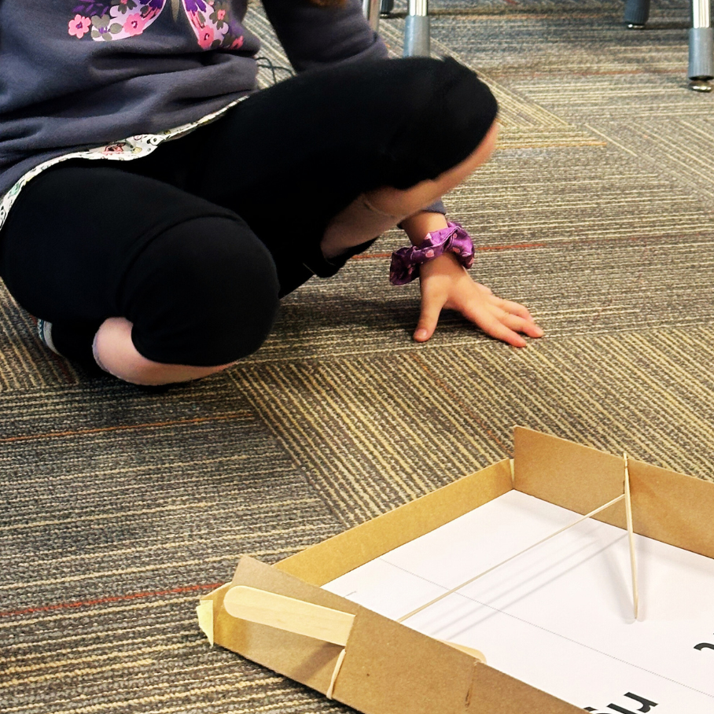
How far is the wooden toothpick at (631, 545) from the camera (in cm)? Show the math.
Endpoints: (624, 452), (637, 616)
Real span ≈ 10.1 cm
Apparent span = √((637 − 624)² + (616 − 452)²) = 165 px
Focal length ≈ 1410 px
Depth = focal length × real span / apparent span = 1410 × 10.1 / 165 = 86.3 cm
